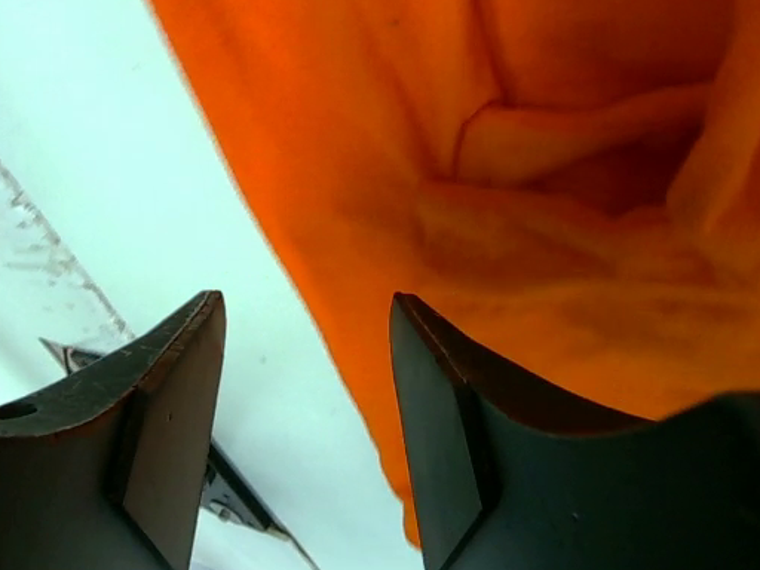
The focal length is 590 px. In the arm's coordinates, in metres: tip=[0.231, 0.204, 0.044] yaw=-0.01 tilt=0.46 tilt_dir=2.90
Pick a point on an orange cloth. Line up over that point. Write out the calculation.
Orange cloth: at (490, 89)
Going straight down, the gripper lands at: (359, 215)
Offset right in the picture: about 0.029 m
Offset up in the picture: about 0.048 m
Picture right, in the arm's axes = (cos(yaw), sin(yaw)) = (cos(-0.01), sin(-0.01)) = (1.000, -0.010)
Picture up, in the arm's axes = (-sin(yaw), cos(yaw)) = (0.010, 1.000)
Move = offset right * picture right + offset up * picture up = 0.029 * (1.000, -0.010) + 0.048 * (0.010, 1.000) = (0.029, 0.048) m
Goal = tip + move = (0.231, 0.204) + (0.029, 0.048) = (0.260, 0.252) m
Length of the move = sqrt(0.029^2 + 0.048^2) = 0.056 m
Lined up already (within 0.02 m)? 0.056 >= 0.02, so no
